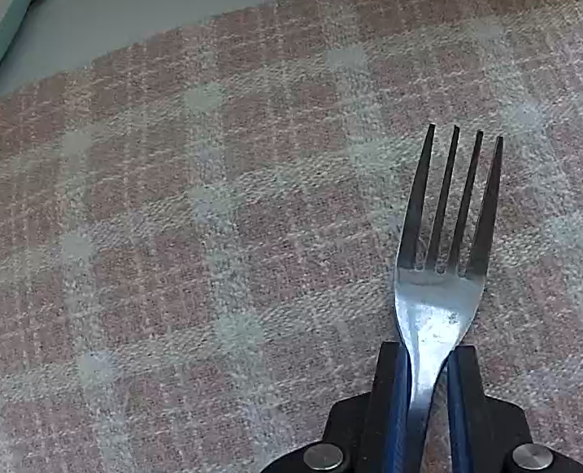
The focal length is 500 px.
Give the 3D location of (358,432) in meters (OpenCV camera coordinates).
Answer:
(0.011, 0.037, 0.090)

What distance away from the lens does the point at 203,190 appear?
0.151m

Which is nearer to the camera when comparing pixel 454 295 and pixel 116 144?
pixel 454 295

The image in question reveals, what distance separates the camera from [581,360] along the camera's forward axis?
0.121 m

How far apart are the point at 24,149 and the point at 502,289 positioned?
0.564 ft

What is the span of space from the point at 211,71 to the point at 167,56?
2.0 cm

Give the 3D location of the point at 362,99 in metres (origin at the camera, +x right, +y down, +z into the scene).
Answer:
(0.021, -0.043, 0.153)

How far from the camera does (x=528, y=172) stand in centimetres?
13.8

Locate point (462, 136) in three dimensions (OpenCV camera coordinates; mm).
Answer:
(51, -31, 145)

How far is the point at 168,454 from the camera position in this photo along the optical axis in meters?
0.132

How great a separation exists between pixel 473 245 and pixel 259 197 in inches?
2.47

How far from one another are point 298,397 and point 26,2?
19.7 centimetres

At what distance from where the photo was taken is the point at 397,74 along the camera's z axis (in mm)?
154

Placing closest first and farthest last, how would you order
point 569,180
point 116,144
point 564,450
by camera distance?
point 564,450 < point 569,180 < point 116,144

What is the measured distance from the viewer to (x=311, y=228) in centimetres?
14.4

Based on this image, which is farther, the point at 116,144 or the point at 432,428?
the point at 116,144

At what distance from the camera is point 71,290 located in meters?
0.150

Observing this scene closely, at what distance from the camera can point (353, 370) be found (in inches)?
5.16

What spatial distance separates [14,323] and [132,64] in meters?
0.098

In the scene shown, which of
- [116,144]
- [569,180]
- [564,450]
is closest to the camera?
[564,450]

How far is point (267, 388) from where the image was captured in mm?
133

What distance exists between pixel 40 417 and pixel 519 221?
0.162 meters

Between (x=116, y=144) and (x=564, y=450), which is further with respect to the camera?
(x=116, y=144)
